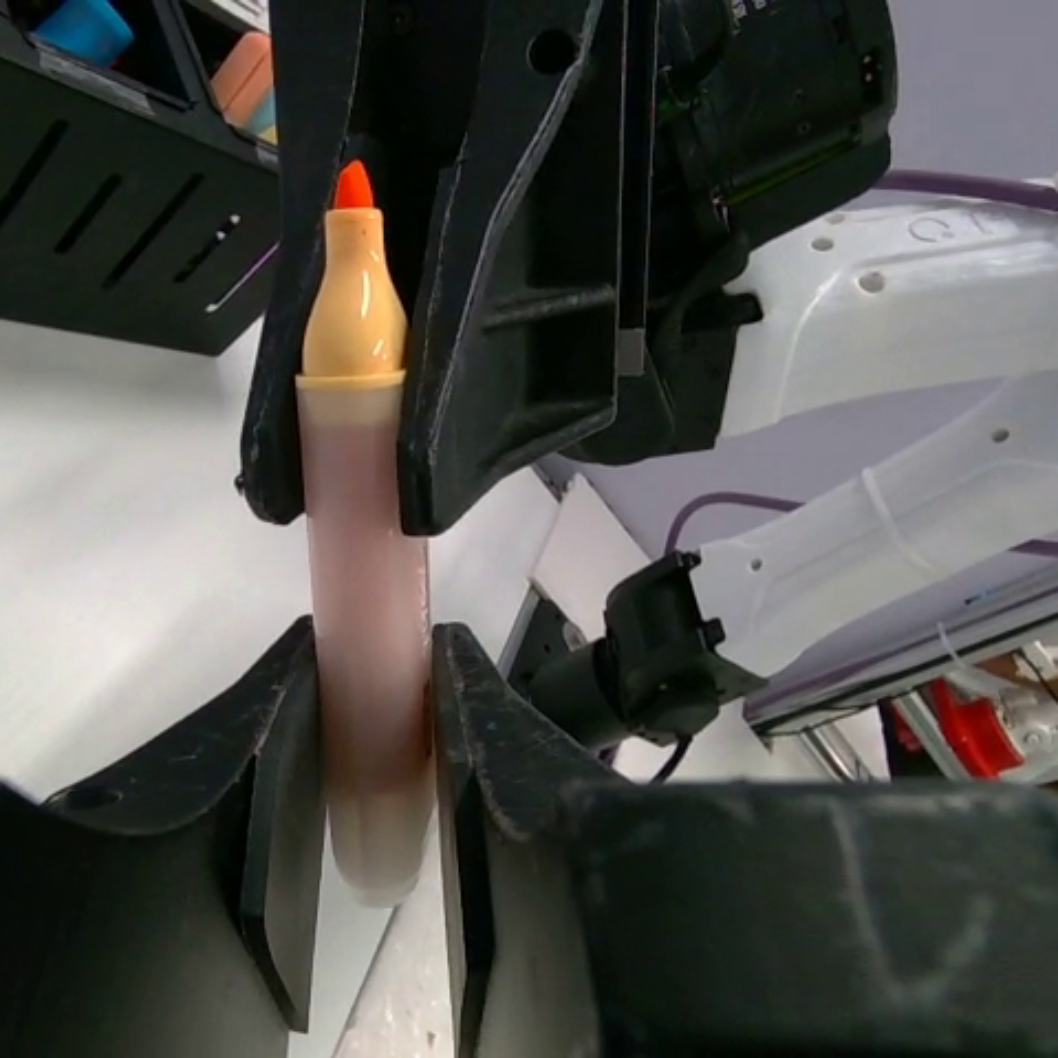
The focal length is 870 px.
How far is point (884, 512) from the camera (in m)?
0.402
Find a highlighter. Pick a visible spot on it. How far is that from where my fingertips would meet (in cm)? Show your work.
Where the fingertips would meet: at (382, 635), depth ~ 14.9 cm
Highlighter: at (369, 567), depth ~ 11.9 cm
Forward = object depth - fingertip depth = 11.9 - 14.9 = -3.0 cm
Right of the fingertips ~ -0.1 cm
Down from the fingertips ~ -1.3 cm
Total distance = sqrt(forward**2 + right**2 + down**2) = sqrt((-3.0)**2 + (-0.1)**2 + (-1.3)**2) = 3.3 cm
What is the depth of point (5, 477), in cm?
35.5
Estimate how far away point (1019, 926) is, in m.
0.032
